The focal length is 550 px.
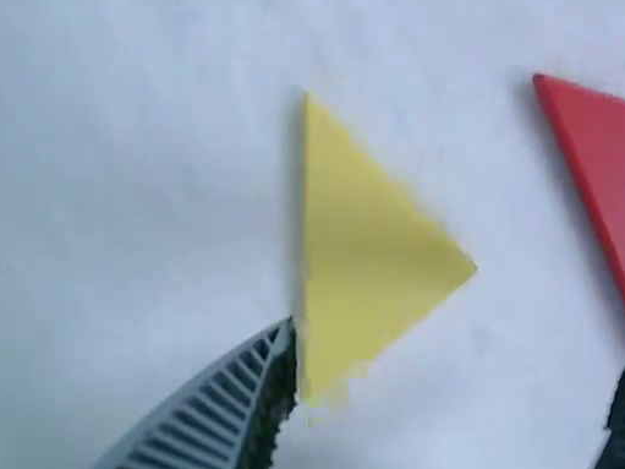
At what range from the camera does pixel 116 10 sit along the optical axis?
0.472ft

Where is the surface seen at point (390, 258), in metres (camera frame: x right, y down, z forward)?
(0.022, 0.007, 0.156)

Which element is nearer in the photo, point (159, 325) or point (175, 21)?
point (175, 21)

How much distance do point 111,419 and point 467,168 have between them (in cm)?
13.5

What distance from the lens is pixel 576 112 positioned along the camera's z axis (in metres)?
0.135

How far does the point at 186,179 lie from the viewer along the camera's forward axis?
15.5cm

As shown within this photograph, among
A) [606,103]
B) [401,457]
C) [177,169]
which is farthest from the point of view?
[401,457]

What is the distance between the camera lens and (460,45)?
0.139 meters

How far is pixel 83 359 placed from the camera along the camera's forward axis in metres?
0.174

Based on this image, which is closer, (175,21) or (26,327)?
(175,21)

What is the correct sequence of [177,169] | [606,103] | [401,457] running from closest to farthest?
[606,103] < [177,169] < [401,457]

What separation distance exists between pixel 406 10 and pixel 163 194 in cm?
8.1

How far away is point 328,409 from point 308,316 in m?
0.032

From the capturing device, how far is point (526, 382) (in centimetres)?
16.5

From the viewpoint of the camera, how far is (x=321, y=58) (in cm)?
14.3

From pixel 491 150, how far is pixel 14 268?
14.1 centimetres

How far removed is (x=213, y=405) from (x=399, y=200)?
8.0cm

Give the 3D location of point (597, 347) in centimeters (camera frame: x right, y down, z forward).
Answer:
(8.3, 3.3, 16.0)

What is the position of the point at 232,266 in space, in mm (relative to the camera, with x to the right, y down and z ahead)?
(-23, 9, 161)

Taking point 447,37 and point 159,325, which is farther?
point 159,325

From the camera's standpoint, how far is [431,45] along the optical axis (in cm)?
14.0

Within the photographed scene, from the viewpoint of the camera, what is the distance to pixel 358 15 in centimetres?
13.9

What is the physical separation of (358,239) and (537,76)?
0.062 meters
